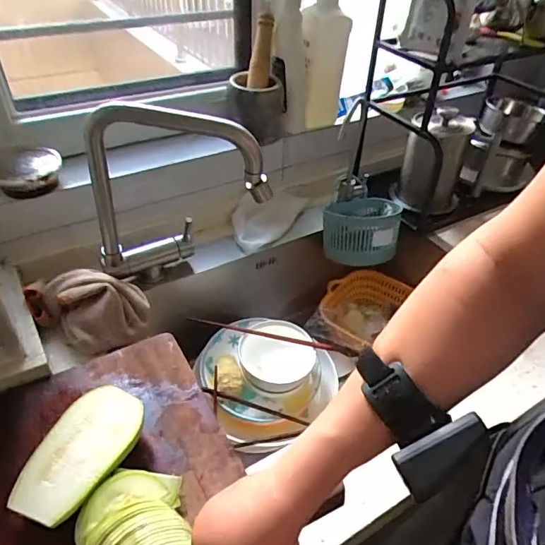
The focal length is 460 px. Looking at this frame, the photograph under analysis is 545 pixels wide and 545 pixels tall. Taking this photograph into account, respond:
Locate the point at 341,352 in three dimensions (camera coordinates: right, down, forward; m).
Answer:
(0.138, 0.160, 0.924)

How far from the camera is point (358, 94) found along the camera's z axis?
3.085ft

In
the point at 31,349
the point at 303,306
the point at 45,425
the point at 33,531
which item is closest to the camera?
the point at 33,531

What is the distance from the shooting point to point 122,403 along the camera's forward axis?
0.523 metres

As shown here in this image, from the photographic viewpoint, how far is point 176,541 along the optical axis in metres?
0.427

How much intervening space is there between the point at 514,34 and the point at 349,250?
20.65 inches

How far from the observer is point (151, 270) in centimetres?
75.9

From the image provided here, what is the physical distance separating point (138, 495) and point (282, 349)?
0.358m

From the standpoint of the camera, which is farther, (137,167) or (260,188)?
(137,167)

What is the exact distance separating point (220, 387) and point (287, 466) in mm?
393

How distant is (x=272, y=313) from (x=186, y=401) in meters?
0.419

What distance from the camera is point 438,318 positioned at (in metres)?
0.336

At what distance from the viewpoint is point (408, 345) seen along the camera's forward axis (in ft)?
1.134

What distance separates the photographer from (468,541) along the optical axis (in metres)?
0.487

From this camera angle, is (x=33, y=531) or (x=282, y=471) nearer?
(x=282, y=471)

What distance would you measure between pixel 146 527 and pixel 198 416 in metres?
0.154

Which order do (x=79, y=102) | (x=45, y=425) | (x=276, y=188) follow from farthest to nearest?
1. (x=276, y=188)
2. (x=79, y=102)
3. (x=45, y=425)

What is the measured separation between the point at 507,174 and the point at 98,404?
92.4 centimetres

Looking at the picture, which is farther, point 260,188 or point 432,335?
point 260,188

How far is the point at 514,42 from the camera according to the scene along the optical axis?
91.7 cm

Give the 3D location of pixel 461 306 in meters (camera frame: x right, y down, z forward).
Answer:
(0.135, 0.024, 0.329)

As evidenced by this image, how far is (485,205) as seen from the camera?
1.012 meters

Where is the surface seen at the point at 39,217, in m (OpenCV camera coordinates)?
(-0.358, -0.085, 0.711)
